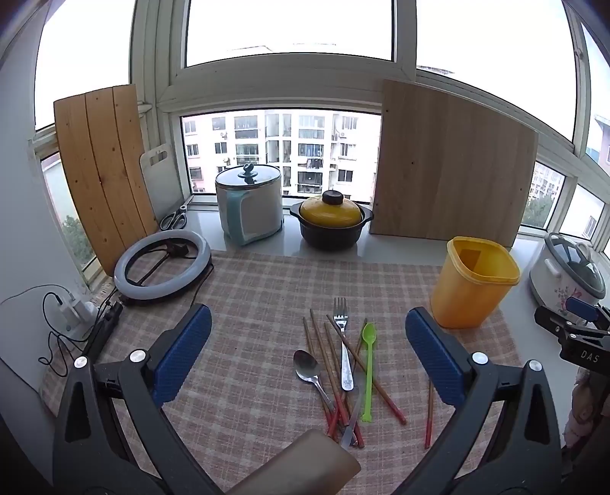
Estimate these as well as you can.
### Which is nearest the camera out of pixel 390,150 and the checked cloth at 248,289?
checked cloth at 248,289

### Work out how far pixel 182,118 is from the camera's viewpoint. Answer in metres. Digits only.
0.614

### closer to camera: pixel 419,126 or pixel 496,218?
pixel 419,126

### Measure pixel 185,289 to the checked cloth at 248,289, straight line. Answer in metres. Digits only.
0.134

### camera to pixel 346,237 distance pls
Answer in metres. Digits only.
0.527

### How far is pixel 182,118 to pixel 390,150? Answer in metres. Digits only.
0.643

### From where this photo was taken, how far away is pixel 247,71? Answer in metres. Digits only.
0.483

